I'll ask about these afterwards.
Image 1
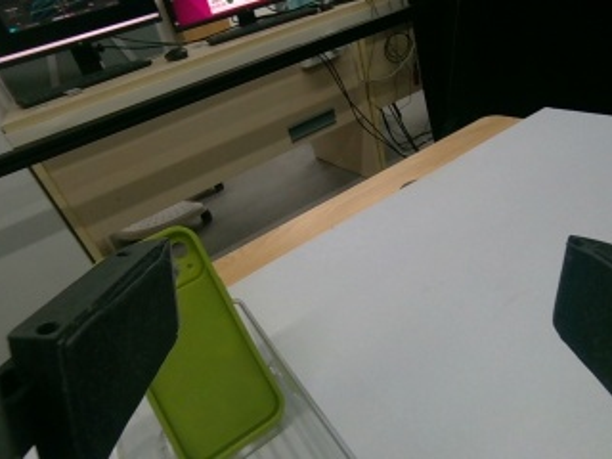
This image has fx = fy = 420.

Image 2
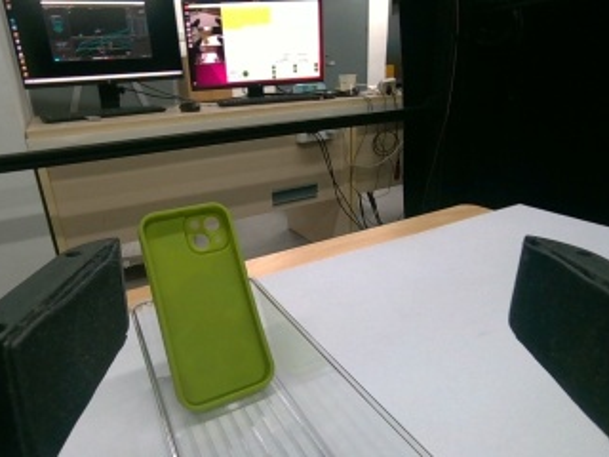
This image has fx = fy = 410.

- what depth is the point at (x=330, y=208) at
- The camera is 185.0 cm from the point at (x=330, y=208).
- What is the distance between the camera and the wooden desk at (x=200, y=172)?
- The camera is 147.6 cm from the wooden desk at (x=200, y=172).
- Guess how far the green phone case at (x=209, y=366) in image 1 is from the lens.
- About 28.5 cm from the camera.
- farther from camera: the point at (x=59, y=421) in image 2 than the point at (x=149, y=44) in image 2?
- no
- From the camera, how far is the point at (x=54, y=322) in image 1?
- 6.2 cm, roughly.
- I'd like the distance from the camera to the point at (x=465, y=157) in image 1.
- Maybe 54.0 cm.
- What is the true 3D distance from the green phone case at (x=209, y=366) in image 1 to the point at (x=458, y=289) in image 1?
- Somewhere around 21.1 cm.
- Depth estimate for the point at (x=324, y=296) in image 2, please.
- Looks like 45.5 cm.
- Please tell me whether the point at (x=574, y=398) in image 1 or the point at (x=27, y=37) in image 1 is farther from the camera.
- the point at (x=27, y=37) in image 1
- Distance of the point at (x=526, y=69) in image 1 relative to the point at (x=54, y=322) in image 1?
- My estimate is 154.0 cm.
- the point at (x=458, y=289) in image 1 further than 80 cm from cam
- no
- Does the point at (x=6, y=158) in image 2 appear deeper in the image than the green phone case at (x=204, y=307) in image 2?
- yes
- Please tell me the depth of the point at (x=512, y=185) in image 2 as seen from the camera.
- Its depth is about 147.3 cm.
